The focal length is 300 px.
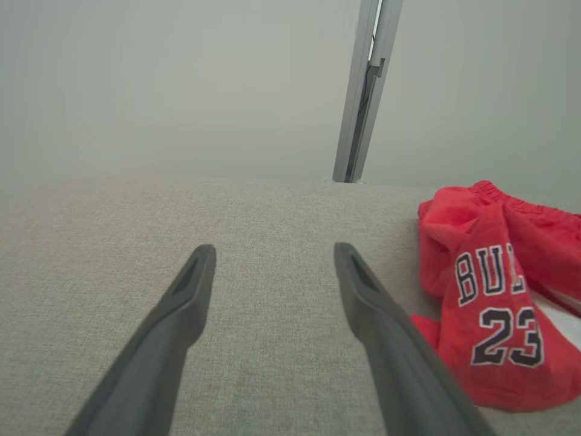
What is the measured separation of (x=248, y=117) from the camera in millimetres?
641

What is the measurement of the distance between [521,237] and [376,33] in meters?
0.55

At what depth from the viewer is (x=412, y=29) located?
22.23 inches

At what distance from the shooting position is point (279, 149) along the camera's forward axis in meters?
0.68

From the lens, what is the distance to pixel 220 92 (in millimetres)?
615

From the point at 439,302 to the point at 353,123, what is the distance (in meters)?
0.51

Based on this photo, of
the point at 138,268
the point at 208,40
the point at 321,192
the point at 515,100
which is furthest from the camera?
the point at 515,100

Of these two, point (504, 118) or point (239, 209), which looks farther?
point (504, 118)

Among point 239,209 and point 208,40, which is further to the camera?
point 208,40

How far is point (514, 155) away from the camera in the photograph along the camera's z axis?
0.69 meters

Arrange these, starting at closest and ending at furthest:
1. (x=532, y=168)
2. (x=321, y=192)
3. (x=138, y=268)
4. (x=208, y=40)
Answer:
(x=138, y=268), (x=321, y=192), (x=208, y=40), (x=532, y=168)

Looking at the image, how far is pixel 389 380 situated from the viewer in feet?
0.21

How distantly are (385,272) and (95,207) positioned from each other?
310 millimetres

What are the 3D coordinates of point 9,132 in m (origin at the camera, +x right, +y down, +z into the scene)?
(-0.652, -0.200, 0.652)

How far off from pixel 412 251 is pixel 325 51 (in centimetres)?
46.3

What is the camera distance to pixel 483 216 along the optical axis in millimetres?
151

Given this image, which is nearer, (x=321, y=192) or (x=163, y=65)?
(x=321, y=192)

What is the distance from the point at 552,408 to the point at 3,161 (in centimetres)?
104.4

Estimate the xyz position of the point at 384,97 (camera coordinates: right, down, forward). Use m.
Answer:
(0.194, -0.249, 0.629)

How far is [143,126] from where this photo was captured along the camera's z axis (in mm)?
649

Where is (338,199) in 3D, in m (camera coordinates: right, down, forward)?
(0.059, -0.022, 0.372)

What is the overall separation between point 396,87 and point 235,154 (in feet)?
1.21

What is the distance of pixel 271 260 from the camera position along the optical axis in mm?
254
